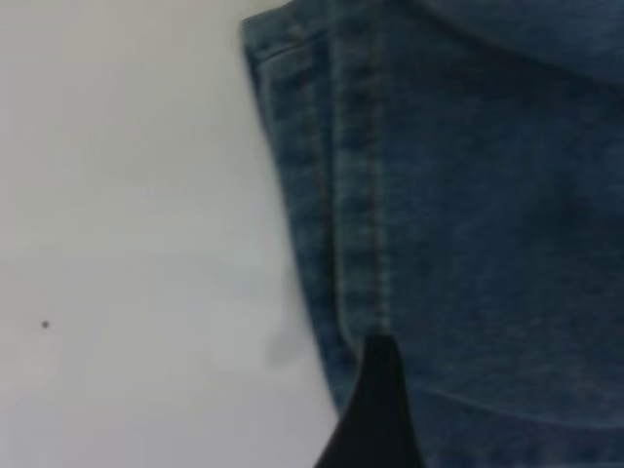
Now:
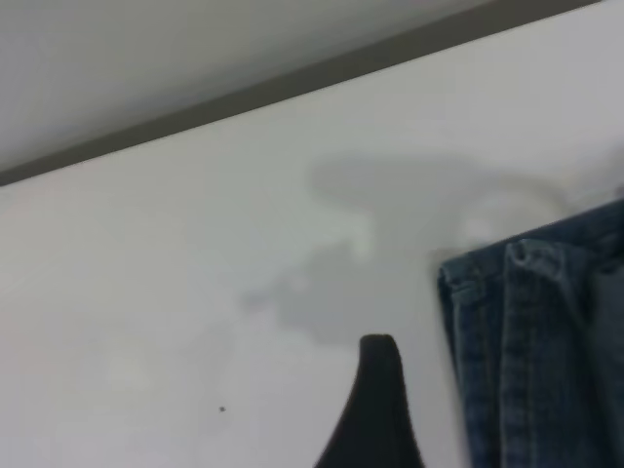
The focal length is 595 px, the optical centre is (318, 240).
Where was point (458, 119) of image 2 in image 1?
out of view
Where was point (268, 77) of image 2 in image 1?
out of view
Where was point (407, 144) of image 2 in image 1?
out of view
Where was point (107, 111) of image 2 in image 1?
out of view
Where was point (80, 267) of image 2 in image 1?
out of view
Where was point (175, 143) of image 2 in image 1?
out of view
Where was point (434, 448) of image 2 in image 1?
[294, 314]
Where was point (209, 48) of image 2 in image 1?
out of view
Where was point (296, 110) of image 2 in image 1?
out of view
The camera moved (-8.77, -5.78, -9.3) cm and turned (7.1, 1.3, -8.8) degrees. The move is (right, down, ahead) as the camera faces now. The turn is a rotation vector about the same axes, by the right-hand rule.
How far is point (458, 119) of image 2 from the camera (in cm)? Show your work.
In image 1: out of view, so can't triangulate
Depth ≈ 36.9 cm
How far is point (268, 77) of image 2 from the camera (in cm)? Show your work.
In image 1: out of view, so can't triangulate
Depth ≈ 48.1 cm
